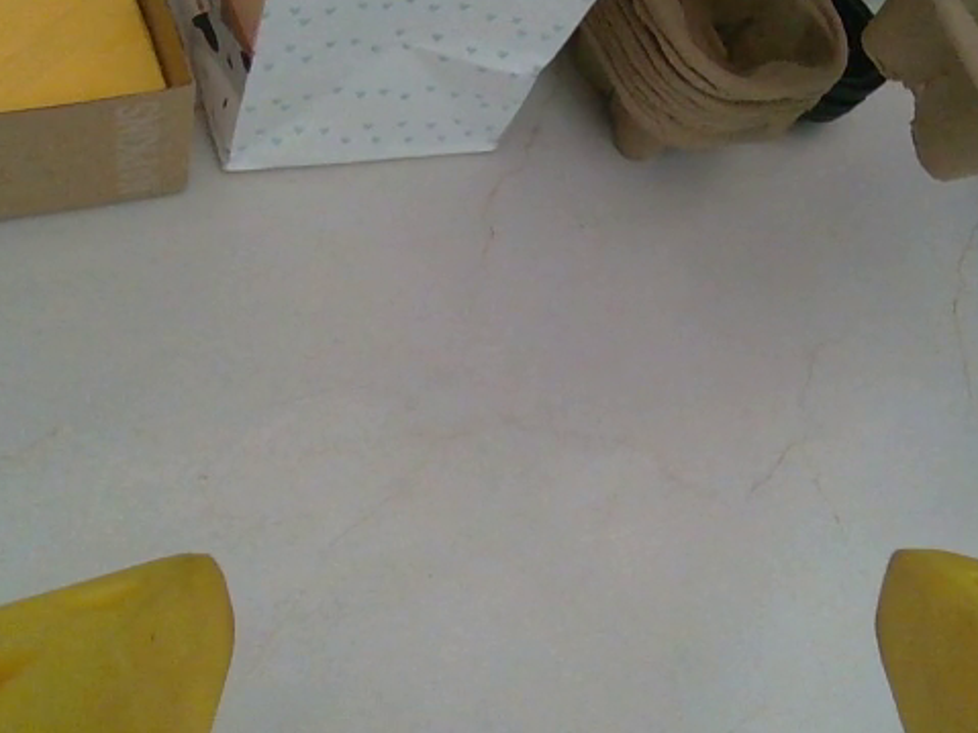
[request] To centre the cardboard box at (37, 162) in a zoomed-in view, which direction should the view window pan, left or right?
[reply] left
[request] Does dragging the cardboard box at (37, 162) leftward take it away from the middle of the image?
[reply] yes
